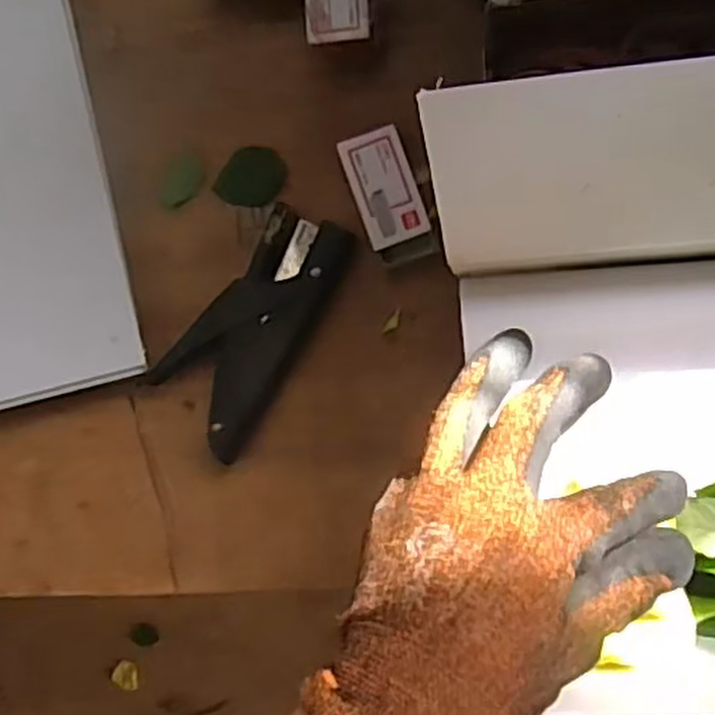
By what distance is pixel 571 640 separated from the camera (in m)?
0.260

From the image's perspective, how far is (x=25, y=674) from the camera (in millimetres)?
1621

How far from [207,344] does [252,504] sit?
10.4 cm

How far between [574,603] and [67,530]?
0.372 meters

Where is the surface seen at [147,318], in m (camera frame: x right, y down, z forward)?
(-0.128, -0.025, 0.517)

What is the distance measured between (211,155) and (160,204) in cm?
4.5

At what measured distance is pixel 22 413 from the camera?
545 millimetres

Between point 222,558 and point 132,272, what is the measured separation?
0.189m

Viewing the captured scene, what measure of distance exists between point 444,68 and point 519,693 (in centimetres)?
37.0

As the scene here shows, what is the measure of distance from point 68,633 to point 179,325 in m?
1.315

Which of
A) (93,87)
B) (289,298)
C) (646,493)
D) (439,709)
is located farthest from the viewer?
(93,87)

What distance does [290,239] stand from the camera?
1.569 ft

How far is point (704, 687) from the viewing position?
10.98 inches

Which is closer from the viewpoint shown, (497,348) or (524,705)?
(524,705)

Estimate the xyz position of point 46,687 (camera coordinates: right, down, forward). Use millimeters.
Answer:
(-582, 628, 1636)

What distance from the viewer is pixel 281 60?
0.493 metres

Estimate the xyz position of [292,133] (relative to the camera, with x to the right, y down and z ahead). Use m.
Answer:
(-0.038, -0.139, 0.496)

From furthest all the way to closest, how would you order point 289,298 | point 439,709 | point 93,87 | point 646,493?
point 93,87
point 289,298
point 646,493
point 439,709

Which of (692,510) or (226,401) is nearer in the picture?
(692,510)

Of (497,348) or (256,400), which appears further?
(256,400)

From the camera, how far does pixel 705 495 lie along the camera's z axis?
0.310 metres

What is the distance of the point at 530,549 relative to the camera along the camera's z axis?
0.252 meters

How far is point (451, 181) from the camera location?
278mm
